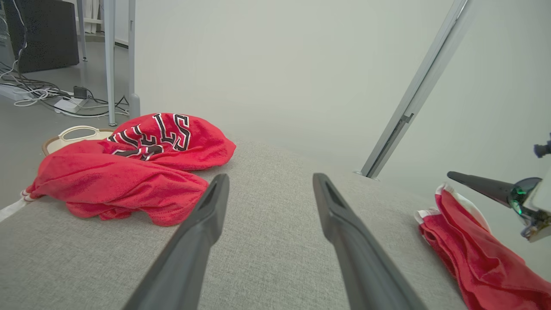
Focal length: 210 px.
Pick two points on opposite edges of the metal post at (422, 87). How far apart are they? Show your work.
Real size ≈ 7.0 cm
Opposite edges: (411, 81), (430, 91)
Size in the image = √((430 - 411)² + (91 - 81)²) = 21 px
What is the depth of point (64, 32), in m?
1.467
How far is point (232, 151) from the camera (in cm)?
33.6
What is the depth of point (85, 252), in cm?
18.4
